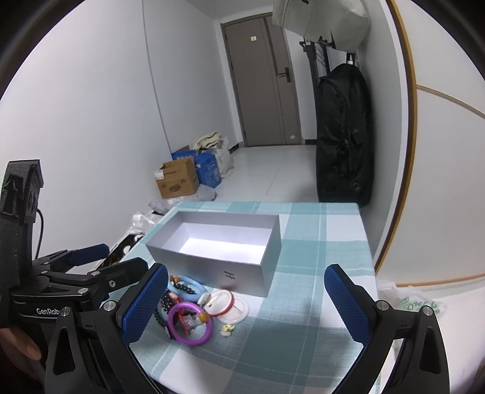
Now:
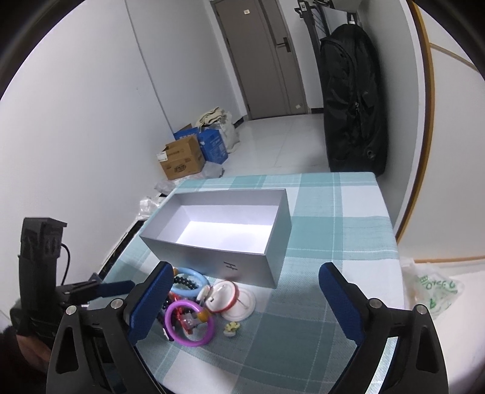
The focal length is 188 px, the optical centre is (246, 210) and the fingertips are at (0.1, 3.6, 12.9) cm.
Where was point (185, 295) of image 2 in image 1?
[186, 299]
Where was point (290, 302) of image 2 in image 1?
[279, 309]
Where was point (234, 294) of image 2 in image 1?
[230, 300]
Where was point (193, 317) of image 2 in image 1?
[193, 319]
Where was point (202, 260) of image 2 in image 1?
[203, 270]
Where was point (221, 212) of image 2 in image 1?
[219, 231]
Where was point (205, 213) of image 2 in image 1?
[204, 231]
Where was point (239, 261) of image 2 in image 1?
[238, 271]
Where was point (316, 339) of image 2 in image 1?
[301, 340]
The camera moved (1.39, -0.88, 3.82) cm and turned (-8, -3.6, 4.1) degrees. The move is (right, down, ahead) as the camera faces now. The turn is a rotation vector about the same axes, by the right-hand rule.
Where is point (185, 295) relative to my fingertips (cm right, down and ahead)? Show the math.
In image 1: (186, 299)
Lens distortion: significant, but it mostly cancels in the depth
Without the rotation = (186, 299) rotated by (8, 3.6, -4.1) degrees = (207, 271)
Disparity in y = 271 - 295 = -24 px
Pixels from centre = 271 - 210 = 61 px
Depth = (focal length · move down - pixels from centre · move ahead) / disparity = (188 · (-0.88) - 61 · 3.82) / (-24) = (-165.44 - 233.02) / (-24) = -398.46 / (-24) = 16.6 cm
Right of the camera ≈ -6.2 cm
Down from the camera ≈ 8.5 cm
From the fingertips = (right, down, depth) - fingertips = (-6.2, 8.5, 16.6) - (0.1, 3.6, 12.9) = (-6.3, 4.9, 3.7) cm
Between the fingers? no
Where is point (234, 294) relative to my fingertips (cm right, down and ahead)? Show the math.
In image 1: (230, 300)
Lens distortion: too large to triangulate
Depth by eye ≈ 18.6 cm
Right of the camera ≈ -1.3 cm
Down from the camera ≈ 8.9 cm
From the fingertips = (right, down, depth) - fingertips = (-1.3, 8.9, 18.6) - (0.1, 3.6, 12.9) = (-1.4, 5.3, 5.7) cm
Between the fingers? no
